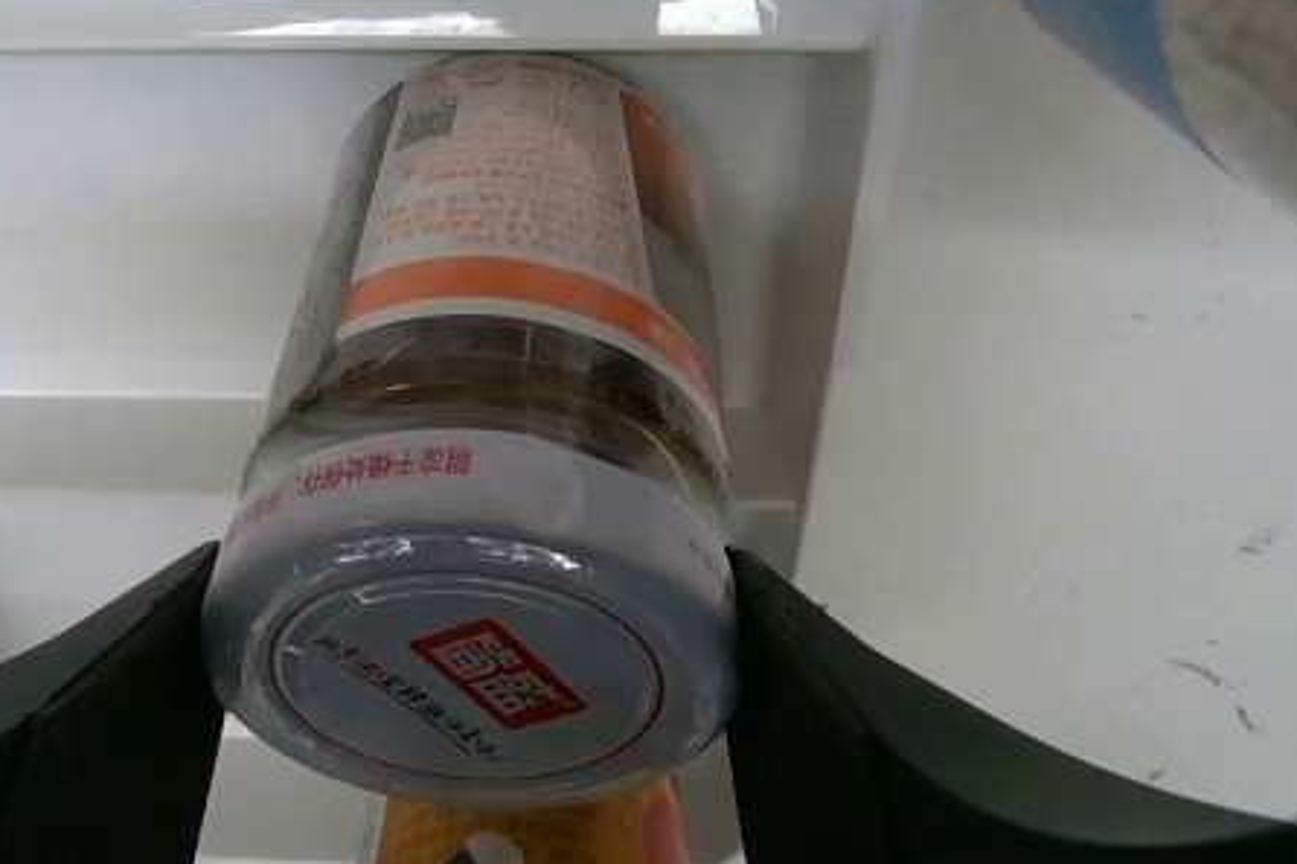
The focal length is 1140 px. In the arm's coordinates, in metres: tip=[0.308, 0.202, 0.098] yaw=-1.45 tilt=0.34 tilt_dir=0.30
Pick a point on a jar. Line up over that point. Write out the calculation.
Jar: pixel (472, 606)
Where the gripper would land: (479, 574)
Gap right in the image ≈ 0.002 m
Gap up in the image ≈ 0.019 m, after correcting for the viewing angle (in raw pixels, the point is below the landing spot)
Image right, in the arm's axes = (cos(yaw), sin(yaw)) = (cos(-1.45), sin(-1.45)) = (0.121, -0.993)
Image up, in the arm's axes = (-sin(yaw), cos(yaw)) = (0.993, 0.121)
Move = gap right × image right + gap up × image up = 0.002 × (0.121, -0.993) + 0.019 × (0.993, 0.121) = (0.019, 0.000) m
New position = tip + move = (0.308, 0.202) + (0.019, 0.000) = (0.327, 0.202) m
Distance to move = √(0.019² + 0.000²) = 0.019 m
Lined up before the move (within 0.02 m)? 0.019 < 0.02, so yes
